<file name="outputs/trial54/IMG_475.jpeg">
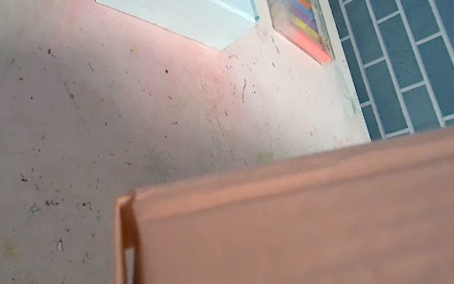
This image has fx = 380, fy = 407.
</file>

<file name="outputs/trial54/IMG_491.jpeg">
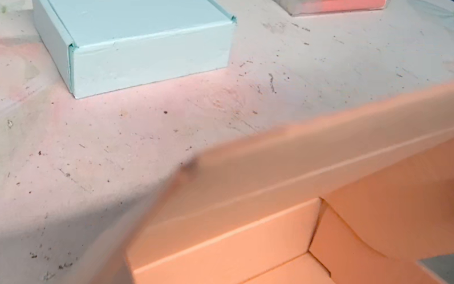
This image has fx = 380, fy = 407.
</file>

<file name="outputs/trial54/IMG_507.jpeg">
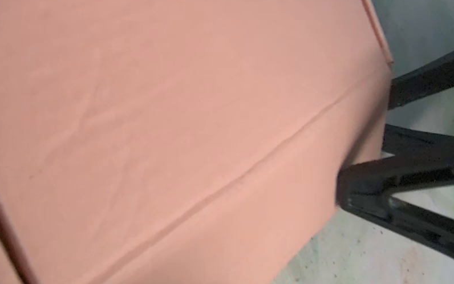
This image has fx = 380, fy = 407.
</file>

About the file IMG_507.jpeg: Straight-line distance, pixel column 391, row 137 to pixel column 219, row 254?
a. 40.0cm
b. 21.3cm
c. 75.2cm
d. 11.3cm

d

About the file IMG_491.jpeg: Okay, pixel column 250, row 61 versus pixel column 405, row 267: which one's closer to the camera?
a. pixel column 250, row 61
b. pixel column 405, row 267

b

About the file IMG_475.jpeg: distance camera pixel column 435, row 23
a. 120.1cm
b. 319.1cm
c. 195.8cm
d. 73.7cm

d

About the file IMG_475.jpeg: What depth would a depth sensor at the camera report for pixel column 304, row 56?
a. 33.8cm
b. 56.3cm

b

